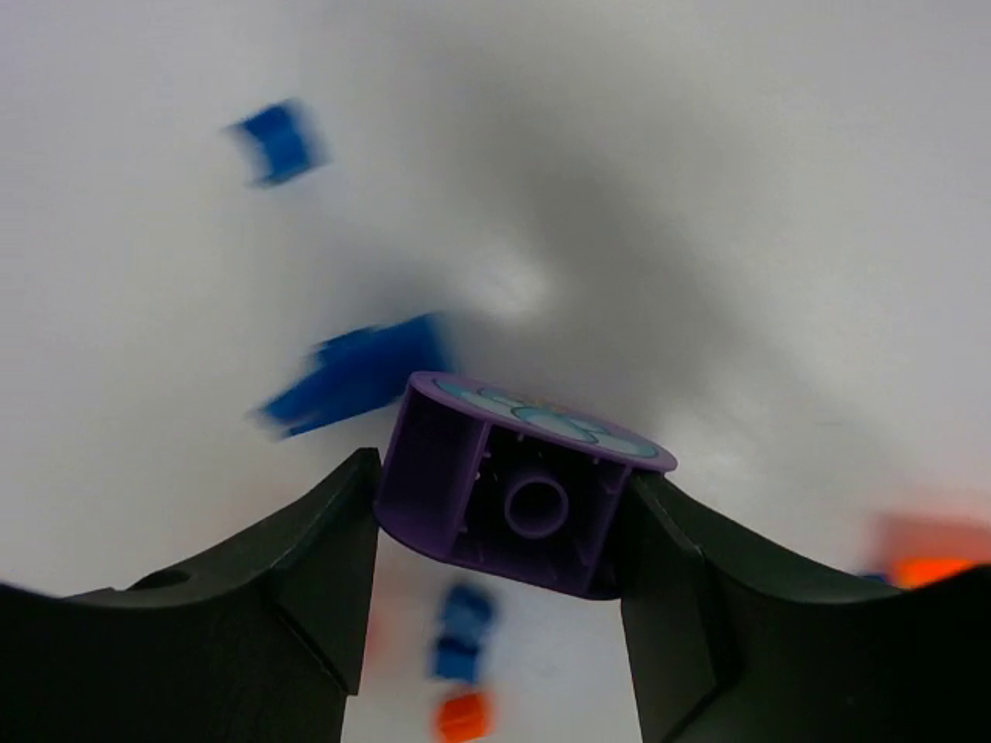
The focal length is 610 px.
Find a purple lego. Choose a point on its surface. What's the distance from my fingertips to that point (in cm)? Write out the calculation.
Where the fingertips would meet: at (495, 467), depth ≈ 14.9 cm
Purple lego: at (504, 483), depth ≈ 12.3 cm
Ahead = object depth − fingertip depth = 12.3 − 14.9 = -2.6 cm
Right of the fingertips ≈ 0.2 cm
Down from the fingertips ≈ 0.0 cm
Straight-line distance = √(ahead² + right² + down²) = √((-2.6)² + 0.2² + 0.0²) = 2.6 cm
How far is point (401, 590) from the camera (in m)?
0.182
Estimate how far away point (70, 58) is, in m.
0.165
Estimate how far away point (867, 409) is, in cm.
15.7
